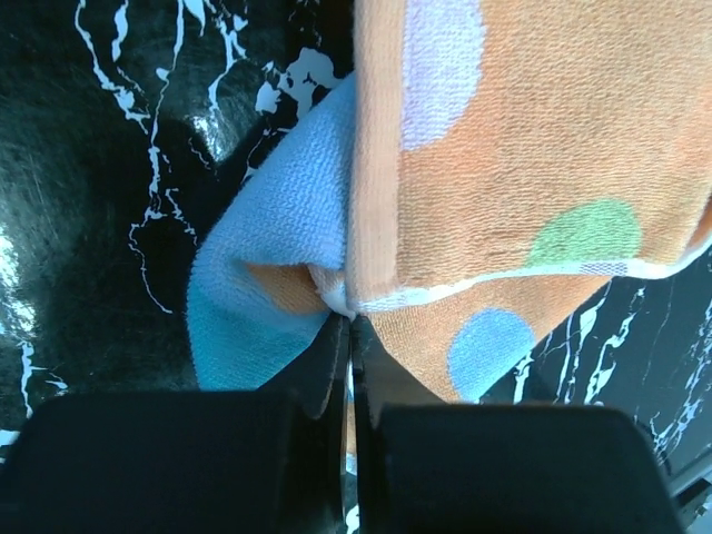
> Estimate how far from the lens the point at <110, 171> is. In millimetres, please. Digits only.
105
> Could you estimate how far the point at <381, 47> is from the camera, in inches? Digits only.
3.6
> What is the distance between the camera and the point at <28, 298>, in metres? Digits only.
0.107
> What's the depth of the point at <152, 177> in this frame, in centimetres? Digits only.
11.0
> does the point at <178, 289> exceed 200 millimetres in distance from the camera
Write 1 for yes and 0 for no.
0
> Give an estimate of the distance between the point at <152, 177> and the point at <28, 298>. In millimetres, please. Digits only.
43
